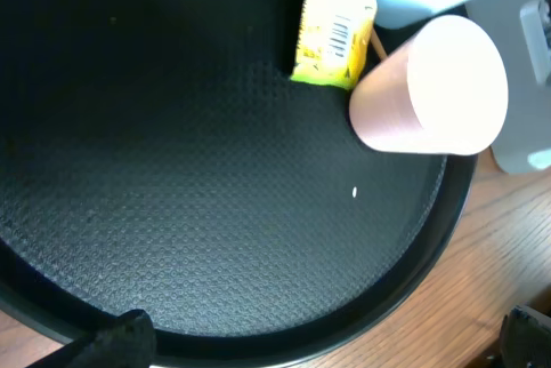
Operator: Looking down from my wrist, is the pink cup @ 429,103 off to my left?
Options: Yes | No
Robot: No
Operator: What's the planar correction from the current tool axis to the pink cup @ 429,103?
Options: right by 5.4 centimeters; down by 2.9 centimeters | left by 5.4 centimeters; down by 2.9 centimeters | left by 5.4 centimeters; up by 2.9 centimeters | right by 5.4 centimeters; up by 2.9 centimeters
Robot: right by 5.4 centimeters; up by 2.9 centimeters
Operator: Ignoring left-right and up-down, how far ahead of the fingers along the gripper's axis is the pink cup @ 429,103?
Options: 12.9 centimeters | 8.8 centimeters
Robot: 12.9 centimeters
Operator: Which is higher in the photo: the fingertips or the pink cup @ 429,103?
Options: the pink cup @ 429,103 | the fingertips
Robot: the pink cup @ 429,103
